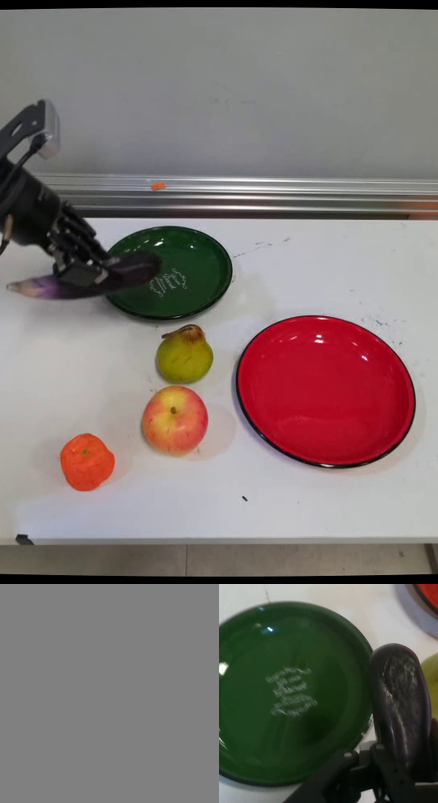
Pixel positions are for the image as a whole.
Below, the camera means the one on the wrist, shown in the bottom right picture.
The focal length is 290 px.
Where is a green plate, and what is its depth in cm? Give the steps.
Position in the image: (244, 717)
Edges: (286, 602), (286, 784)
Size in the image = 784 - 602 = 182 px
Actual size: about 21.8 cm
Distance from the camera = focal length * actual size / size in the image = 290 * 21.8 / 182 = 34.7 cm
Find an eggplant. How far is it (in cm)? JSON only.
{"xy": [401, 697], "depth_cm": 16.7}
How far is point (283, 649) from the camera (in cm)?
37.0
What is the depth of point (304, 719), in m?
0.34
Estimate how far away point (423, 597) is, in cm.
39.3
